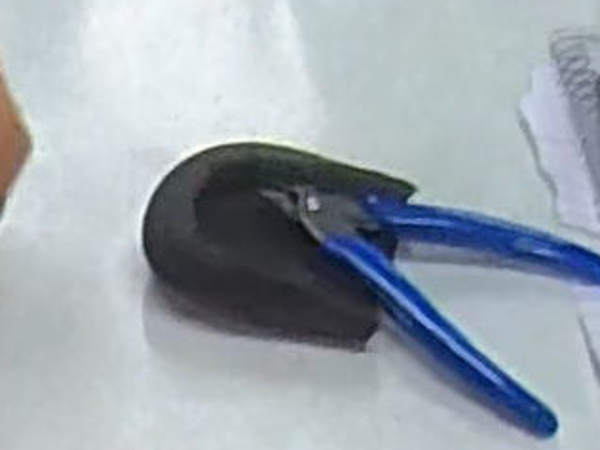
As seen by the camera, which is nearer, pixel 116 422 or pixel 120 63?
pixel 116 422

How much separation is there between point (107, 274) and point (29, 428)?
58 millimetres

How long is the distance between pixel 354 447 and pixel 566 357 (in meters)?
0.08

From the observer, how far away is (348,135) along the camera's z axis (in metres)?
0.48

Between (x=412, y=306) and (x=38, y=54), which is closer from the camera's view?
(x=412, y=306)

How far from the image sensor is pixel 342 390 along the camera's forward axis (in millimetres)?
421

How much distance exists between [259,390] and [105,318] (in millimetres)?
58

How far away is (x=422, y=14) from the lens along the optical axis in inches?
19.96

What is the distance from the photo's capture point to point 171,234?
41.1 centimetres

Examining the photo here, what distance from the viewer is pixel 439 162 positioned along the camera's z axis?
0.47 meters

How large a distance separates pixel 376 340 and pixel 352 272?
0.080 ft

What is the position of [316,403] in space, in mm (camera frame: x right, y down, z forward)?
(5, 58, 418)

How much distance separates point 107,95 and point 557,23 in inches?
6.96

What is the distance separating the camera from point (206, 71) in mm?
487

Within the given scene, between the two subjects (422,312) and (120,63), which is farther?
(120,63)

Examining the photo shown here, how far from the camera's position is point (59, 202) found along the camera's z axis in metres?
0.45

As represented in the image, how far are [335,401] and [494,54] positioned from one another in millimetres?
159

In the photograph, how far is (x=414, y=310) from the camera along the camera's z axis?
0.43 m

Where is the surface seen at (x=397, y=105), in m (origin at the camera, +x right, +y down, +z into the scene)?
(0.038, -0.046, 0.485)

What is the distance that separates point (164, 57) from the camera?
491mm

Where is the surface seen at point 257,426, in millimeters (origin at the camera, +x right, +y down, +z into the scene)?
(-14, 65, 414)
